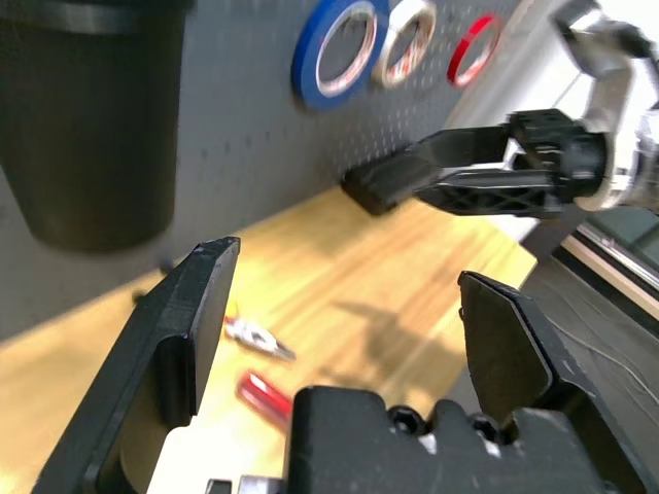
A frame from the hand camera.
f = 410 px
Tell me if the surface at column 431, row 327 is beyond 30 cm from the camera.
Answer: Yes
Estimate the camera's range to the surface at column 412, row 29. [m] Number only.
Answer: 0.440
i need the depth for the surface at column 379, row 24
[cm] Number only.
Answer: 37.3
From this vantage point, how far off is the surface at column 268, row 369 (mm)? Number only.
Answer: 381
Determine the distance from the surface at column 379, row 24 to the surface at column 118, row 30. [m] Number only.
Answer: 0.313
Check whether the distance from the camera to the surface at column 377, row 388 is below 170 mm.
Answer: No
